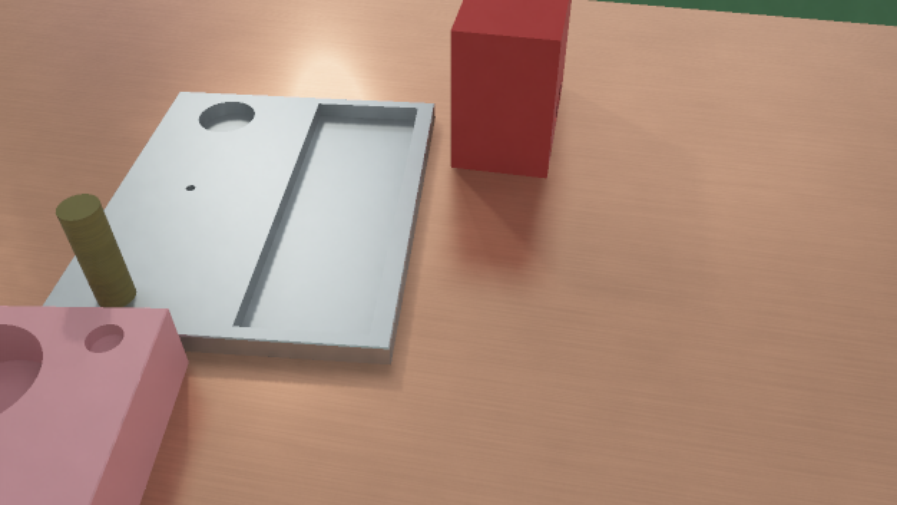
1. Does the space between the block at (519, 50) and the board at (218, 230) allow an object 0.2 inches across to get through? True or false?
True.
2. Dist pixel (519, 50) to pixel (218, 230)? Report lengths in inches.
Approximately 5.9 inches.
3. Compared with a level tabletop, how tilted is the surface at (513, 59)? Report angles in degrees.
Approximately 90 deg.
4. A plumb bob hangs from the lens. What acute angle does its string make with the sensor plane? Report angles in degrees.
Approximately 43 deg.
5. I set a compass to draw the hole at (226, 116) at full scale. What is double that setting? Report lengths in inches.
Approximately 1.1 inches.
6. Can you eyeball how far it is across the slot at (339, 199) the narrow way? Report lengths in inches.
Approximately 2.1 inches.
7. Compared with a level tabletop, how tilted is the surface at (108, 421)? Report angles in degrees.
Approximately 0 deg.
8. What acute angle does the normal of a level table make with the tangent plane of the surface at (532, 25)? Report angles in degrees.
Approximately 90 deg.
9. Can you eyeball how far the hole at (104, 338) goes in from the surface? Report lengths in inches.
Approximately 0.2 inches.
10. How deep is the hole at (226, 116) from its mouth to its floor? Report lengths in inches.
Approximately 0.3 inches.
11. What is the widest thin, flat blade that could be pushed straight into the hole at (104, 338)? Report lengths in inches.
Approximately 0.5 inches.
